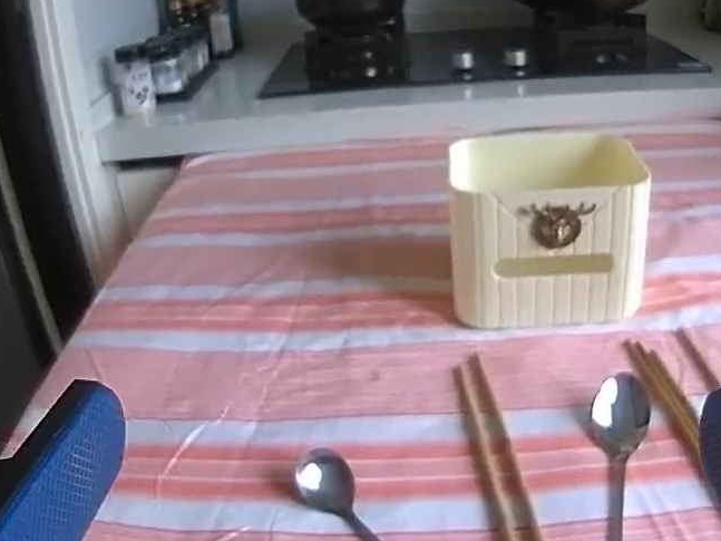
[request] If the camera panned right, would the cream utensil holder located at [546, 211]'s distance from the centre of the view grow?
[reply] no
[request] Hit the cream utensil holder located at [546, 211] from its left side, as seen in the image: would it move toward the picture's middle?
[reply] no
